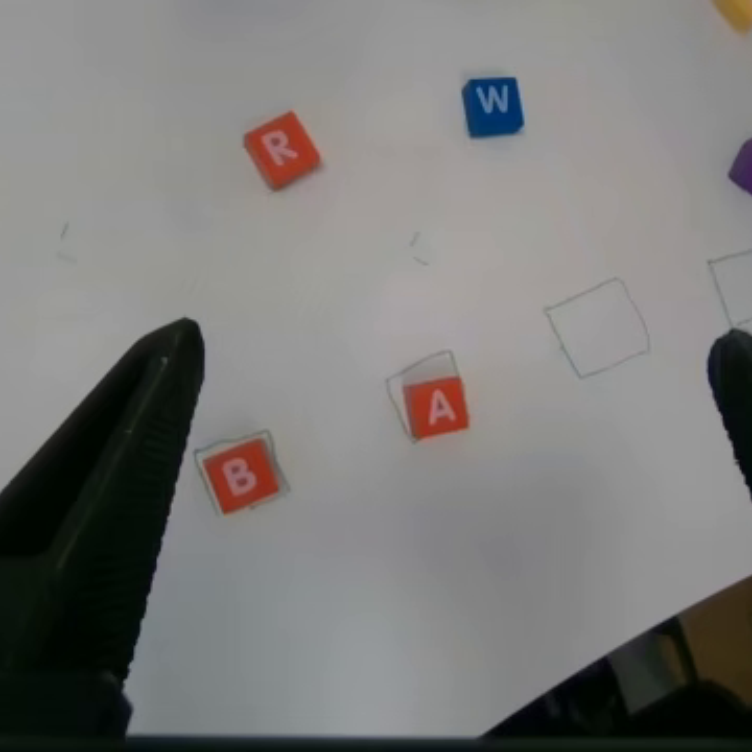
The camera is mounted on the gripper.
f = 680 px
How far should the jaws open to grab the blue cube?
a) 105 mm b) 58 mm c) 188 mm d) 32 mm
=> d
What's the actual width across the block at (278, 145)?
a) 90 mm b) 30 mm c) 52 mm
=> b
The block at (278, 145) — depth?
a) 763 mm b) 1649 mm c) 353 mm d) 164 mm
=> c
